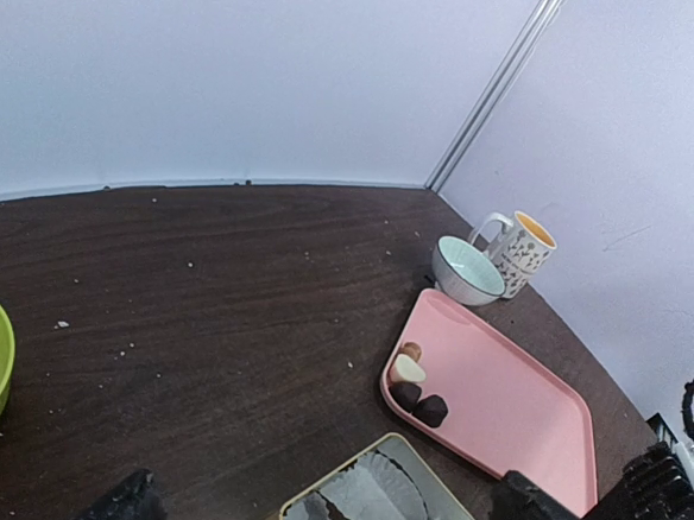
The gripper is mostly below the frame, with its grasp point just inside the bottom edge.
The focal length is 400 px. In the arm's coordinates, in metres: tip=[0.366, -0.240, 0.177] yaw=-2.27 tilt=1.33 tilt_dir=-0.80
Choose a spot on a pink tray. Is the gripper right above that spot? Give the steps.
Pink tray: at (504, 399)
Where the gripper would land: below the picture
Gap right in the picture ≈ 0.291 m
Gap up in the picture ≈ 0.211 m
Picture right, in the arm's axes = (cos(yaw), sin(yaw)) = (cos(-2.27), sin(-2.27)) = (-0.644, -0.765)
Picture up, in the arm's axes = (-sin(yaw), cos(yaw)) = (0.765, -0.644)
Move = gap right * picture right + gap up * picture up = 0.291 * (-0.644, -0.765) + 0.211 * (0.765, -0.644) = (-0.026, -0.358) m
Target = tip + move = (0.366, -0.240) + (-0.026, -0.358) = (0.340, -0.598) m
Distance to move = sqrt((-0.026)^2 + (-0.358)^2) = 0.359 m
Lined up (within 0.02 m)? 0.359 >= 0.02, so no
